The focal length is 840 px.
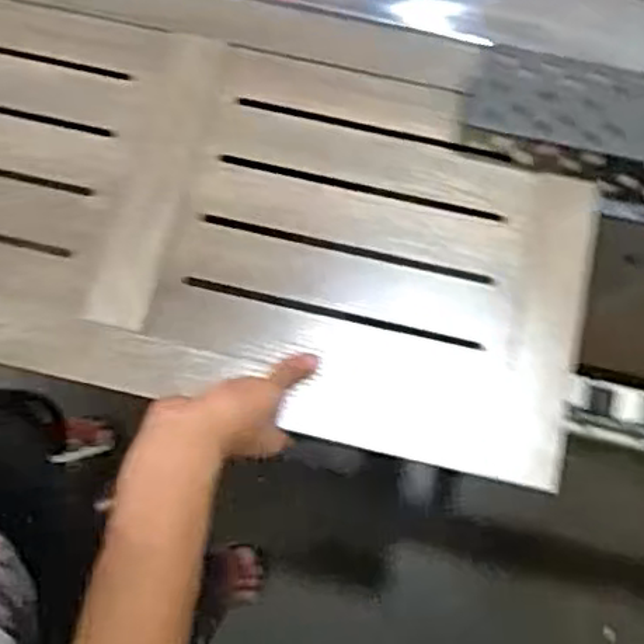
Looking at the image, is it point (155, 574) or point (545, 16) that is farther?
point (545, 16)

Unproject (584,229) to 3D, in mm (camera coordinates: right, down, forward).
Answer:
(236, -83, 749)

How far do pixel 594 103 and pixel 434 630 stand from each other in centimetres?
118.8

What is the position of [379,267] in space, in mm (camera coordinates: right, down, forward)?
(49, -47, 715)

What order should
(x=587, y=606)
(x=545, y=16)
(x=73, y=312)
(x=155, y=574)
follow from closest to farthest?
(x=155, y=574) < (x=73, y=312) < (x=545, y=16) < (x=587, y=606)

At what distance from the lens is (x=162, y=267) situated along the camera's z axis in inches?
28.09

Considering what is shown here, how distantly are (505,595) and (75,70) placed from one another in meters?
1.271

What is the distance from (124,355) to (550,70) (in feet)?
1.413

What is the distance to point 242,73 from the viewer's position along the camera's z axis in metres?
0.760

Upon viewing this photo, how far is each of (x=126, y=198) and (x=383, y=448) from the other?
1.004ft

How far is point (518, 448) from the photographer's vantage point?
684 millimetres

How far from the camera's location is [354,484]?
1.710 metres

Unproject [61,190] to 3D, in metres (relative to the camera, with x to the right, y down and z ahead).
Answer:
(-0.227, -0.115, 0.728)

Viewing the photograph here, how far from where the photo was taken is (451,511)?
167.1cm

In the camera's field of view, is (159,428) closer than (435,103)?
Yes

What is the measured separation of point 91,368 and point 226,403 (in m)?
0.131

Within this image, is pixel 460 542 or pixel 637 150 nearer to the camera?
pixel 637 150

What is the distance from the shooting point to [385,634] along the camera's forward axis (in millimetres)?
1625

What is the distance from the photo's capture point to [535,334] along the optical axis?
718 mm

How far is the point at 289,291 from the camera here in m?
0.716

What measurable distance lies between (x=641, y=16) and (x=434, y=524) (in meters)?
1.139

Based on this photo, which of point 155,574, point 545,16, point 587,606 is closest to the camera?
point 155,574

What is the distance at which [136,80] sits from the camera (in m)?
0.753
